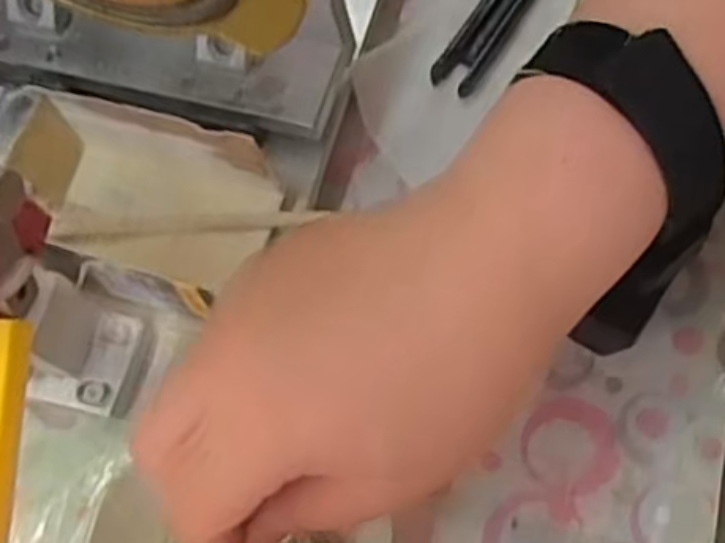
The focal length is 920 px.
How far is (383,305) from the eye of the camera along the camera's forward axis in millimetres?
223

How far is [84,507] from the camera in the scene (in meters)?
0.33

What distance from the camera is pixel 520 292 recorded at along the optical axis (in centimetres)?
22.7

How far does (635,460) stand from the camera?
30.7cm

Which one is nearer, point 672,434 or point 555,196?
point 555,196

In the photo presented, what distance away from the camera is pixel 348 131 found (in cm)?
36.6

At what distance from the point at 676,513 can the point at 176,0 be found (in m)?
0.22

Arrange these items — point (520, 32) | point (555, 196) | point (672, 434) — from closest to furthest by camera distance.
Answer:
1. point (555, 196)
2. point (672, 434)
3. point (520, 32)

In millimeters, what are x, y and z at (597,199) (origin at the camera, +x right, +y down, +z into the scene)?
(60, -18, 227)

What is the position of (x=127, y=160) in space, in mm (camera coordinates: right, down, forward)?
(-81, -39, 342)

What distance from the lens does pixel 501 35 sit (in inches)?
14.66

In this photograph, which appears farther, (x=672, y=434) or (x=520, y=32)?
(x=520, y=32)

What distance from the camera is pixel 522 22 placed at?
372mm

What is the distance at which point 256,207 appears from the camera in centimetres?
32.7

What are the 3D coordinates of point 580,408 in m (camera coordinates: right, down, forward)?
(0.078, 0.049, 0.317)

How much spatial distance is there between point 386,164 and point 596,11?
0.401ft

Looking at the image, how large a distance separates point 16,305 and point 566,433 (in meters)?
0.18

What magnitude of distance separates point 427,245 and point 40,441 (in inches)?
7.00

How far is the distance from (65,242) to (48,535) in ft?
0.33

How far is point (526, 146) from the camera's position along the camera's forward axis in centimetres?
24.0

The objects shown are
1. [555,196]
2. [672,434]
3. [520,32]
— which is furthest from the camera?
[520,32]

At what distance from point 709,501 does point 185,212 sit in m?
0.21
